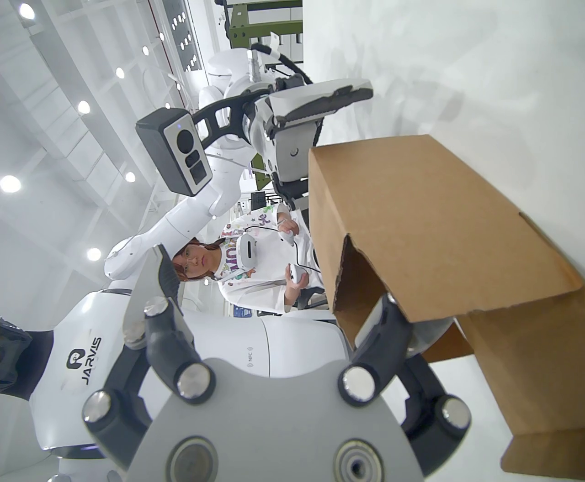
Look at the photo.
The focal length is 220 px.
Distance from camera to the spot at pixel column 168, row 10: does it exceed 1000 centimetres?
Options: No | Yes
No
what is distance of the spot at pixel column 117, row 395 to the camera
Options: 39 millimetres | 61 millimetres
61 millimetres
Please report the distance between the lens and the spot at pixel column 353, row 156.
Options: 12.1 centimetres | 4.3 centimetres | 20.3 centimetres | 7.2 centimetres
12.1 centimetres
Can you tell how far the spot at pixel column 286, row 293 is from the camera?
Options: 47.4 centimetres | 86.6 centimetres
86.6 centimetres
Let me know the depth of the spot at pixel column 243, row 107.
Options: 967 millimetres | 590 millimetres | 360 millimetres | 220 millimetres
220 millimetres
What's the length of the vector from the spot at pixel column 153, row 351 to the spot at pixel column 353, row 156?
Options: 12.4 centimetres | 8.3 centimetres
12.4 centimetres
